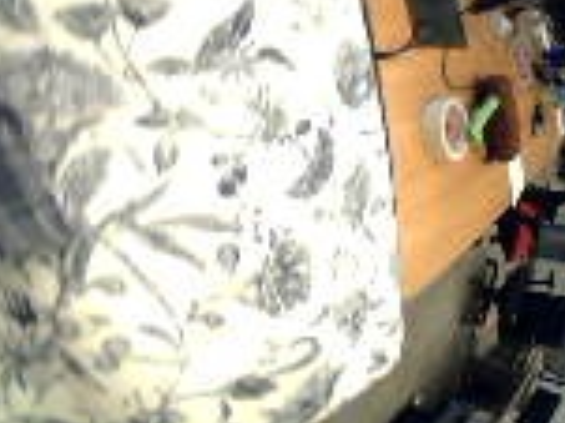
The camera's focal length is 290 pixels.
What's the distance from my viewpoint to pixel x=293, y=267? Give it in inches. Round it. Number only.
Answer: 12
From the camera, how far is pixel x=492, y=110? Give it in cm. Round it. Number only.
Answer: 49
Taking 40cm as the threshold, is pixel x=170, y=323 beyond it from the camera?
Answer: No
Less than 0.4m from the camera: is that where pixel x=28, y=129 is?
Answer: Yes
